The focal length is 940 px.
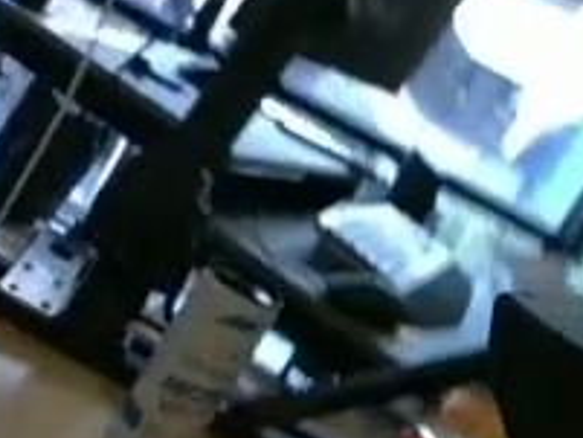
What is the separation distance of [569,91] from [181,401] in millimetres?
3500

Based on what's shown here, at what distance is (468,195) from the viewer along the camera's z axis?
154.10 inches

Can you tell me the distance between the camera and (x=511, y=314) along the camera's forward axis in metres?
0.108

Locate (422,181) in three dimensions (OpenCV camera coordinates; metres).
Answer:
(0.355, -0.111, 2.796)

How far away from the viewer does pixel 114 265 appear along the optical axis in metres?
0.753

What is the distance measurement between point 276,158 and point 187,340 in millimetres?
679

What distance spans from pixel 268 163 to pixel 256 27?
513mm

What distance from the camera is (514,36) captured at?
3.798 m

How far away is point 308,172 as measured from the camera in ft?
4.399

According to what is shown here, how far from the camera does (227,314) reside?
1.986 feet

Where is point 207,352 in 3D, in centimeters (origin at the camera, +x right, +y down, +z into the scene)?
(-5.6, 8.5, 61.0)

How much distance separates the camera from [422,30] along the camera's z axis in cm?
143.9

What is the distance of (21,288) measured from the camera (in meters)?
0.744

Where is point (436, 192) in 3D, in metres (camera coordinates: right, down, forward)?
(0.395, -0.078, 2.801)

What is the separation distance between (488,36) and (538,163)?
546 millimetres

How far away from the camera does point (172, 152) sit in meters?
0.733
